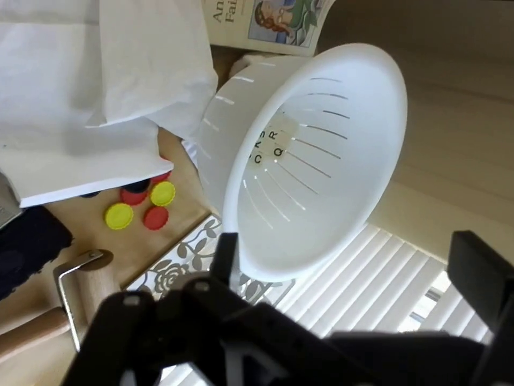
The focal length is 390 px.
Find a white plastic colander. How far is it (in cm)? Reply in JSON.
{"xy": [302, 130], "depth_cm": 53.4}
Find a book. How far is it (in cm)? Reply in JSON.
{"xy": [269, 26], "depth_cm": 47.3}
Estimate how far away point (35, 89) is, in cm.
33.9
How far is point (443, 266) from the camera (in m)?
0.557
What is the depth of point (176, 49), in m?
0.385
